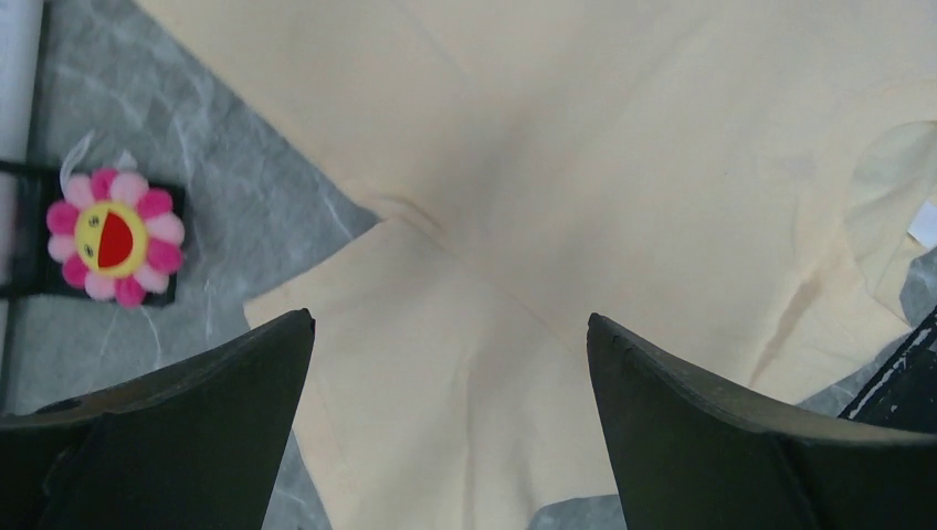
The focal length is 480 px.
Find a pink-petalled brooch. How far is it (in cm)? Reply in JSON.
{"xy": [115, 225], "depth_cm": 24.3}
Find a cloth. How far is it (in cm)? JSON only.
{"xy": [603, 149], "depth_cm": 27.2}
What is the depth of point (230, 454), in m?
0.10
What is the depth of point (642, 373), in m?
0.10
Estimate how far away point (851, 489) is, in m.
0.05
